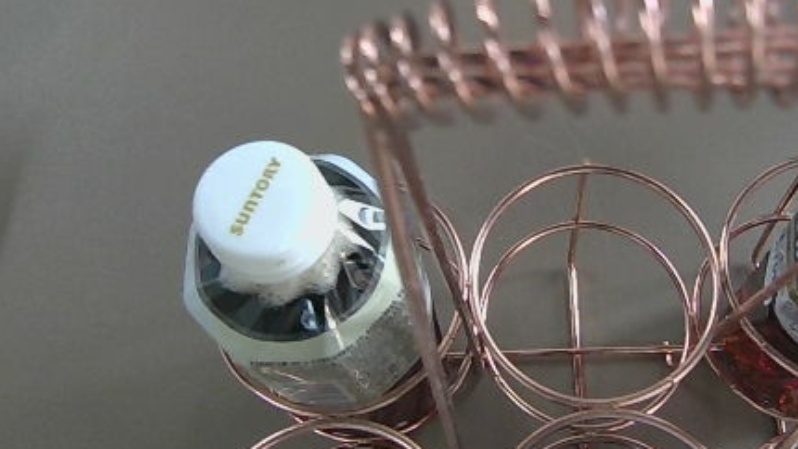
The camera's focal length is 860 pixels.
Prompt: What width must the gripper clear to close on the cap at 264,206? Tell me briefly.
Response: My estimate is 30mm.

Prompt: Estimate the camera's range to the cap at 264,206. Tell me briefly.
Response: Somewhere near 201mm.

